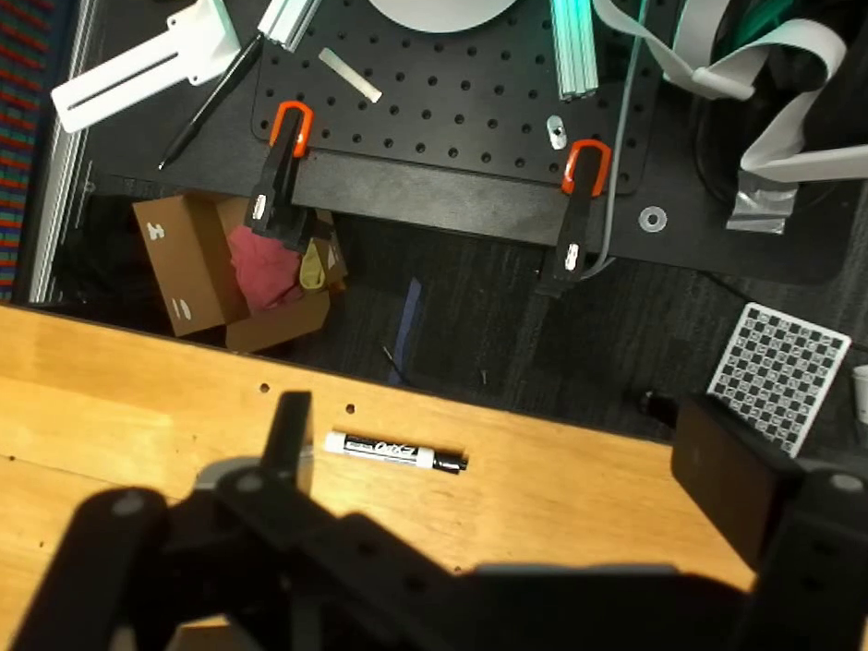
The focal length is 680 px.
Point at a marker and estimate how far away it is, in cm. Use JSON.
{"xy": [343, 444], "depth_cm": 58.7}
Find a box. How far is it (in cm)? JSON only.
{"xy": [191, 220], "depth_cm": 146.2}
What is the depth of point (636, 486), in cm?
55.2
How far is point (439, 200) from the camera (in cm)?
55.1
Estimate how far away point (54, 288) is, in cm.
167.3
